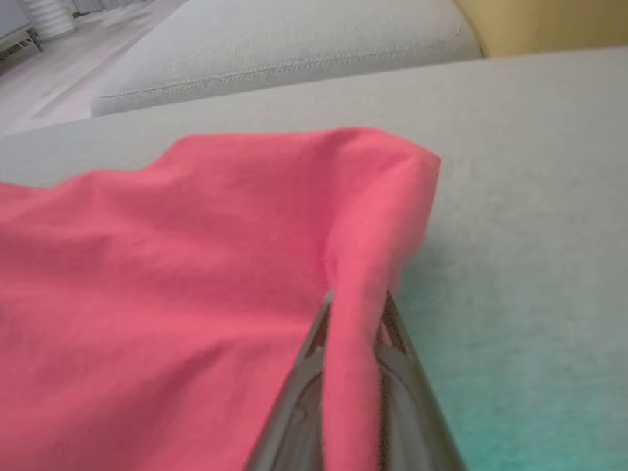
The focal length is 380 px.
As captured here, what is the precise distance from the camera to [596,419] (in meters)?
0.092

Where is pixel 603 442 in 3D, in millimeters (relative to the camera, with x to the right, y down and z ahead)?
(76, 54, 88)

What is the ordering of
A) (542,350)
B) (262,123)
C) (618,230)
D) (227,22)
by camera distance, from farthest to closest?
(227,22) > (262,123) > (618,230) > (542,350)

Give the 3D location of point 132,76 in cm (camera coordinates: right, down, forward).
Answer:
(-24.4, -21.4, 55.9)

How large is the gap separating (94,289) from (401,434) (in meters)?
0.107

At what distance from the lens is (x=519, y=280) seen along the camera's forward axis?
12.8cm

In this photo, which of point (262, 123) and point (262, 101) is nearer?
point (262, 123)

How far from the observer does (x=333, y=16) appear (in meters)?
0.533

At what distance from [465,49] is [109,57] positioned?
87.93 inches

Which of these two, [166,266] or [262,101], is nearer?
[166,266]

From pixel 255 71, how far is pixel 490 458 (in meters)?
0.511

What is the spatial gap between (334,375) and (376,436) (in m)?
0.013

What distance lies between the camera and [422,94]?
257mm

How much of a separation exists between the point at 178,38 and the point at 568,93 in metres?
0.544

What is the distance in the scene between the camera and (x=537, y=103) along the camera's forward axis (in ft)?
0.717

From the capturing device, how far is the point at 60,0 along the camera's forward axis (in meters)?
2.940

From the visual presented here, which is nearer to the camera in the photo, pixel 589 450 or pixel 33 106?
pixel 589 450

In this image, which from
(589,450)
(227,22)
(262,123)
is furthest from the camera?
(227,22)

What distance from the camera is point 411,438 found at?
0.057 metres

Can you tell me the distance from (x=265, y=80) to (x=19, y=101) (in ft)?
6.447

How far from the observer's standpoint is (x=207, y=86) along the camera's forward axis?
52.5 centimetres

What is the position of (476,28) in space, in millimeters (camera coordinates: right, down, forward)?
(230, -295, 544)

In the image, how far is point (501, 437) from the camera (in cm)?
9.4
